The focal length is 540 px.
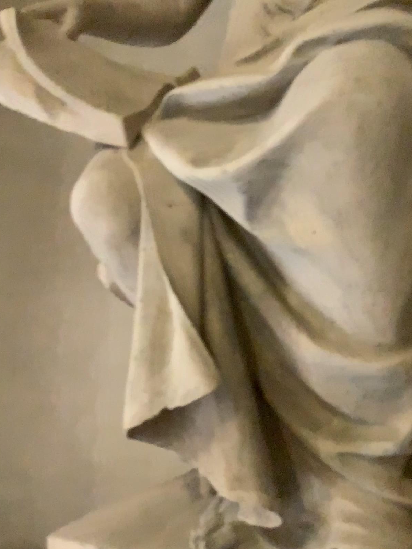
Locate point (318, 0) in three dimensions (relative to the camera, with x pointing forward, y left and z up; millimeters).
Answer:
(1592, -327, 796)

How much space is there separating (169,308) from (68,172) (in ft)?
5.54

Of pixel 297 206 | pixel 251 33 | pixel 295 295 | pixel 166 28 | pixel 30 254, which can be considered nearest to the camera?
pixel 297 206

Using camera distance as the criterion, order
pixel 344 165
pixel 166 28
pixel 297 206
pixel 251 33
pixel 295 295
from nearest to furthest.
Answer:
1. pixel 344 165
2. pixel 297 206
3. pixel 295 295
4. pixel 251 33
5. pixel 166 28

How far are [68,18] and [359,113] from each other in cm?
102

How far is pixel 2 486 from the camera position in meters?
2.33

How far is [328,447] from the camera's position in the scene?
1226 millimetres

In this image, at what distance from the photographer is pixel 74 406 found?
2459 millimetres

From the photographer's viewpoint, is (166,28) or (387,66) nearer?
(387,66)

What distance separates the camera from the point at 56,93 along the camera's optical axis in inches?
56.0

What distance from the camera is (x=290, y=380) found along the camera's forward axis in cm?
129

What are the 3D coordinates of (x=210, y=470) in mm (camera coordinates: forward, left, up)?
(1226, -10, -451)

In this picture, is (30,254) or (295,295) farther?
(30,254)

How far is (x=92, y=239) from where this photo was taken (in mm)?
1353

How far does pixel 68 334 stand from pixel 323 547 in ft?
5.24

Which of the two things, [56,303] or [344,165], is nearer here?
[344,165]

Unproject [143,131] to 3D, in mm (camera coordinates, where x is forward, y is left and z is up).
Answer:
(1351, 154, 353)

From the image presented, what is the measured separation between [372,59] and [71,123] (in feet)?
2.52

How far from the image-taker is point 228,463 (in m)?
1.16

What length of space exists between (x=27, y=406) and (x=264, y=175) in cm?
182

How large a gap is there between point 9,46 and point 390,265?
112cm

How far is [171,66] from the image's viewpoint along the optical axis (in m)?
2.43

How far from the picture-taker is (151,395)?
1.19 m
